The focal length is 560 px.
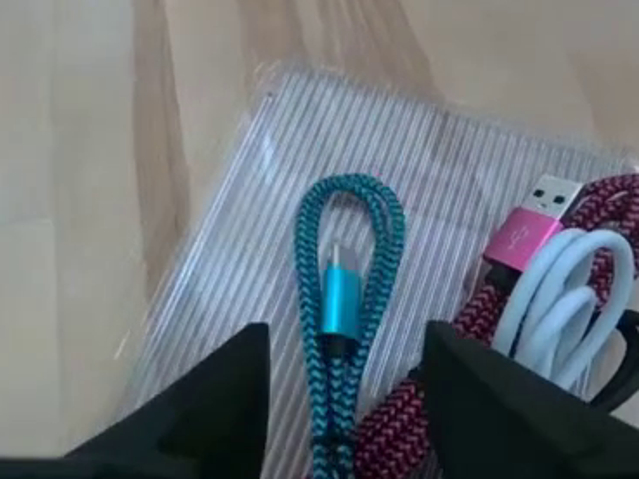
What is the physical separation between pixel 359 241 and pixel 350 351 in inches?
1.46

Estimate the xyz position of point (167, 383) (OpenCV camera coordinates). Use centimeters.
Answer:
(-4.3, 4.0, 15.3)

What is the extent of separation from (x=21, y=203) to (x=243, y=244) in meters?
0.075

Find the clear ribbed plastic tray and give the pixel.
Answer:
(250, 163)

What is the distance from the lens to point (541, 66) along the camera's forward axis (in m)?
0.189

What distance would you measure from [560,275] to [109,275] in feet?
0.404

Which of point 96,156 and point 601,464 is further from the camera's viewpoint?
point 96,156

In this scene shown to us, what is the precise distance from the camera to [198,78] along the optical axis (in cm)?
19.1

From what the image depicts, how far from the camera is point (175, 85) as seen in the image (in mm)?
190

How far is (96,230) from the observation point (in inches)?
6.72

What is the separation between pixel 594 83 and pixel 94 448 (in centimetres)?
18.6

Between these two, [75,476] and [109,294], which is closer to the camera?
[75,476]

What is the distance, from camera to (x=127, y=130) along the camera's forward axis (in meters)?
0.184

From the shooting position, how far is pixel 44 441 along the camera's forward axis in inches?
5.81

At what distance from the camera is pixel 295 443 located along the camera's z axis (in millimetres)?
146

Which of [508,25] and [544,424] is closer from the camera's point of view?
[544,424]

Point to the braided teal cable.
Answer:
(336, 312)

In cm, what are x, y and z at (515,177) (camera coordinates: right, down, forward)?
(6.0, -1.9, 17.4)

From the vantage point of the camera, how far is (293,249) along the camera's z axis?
0.545ft
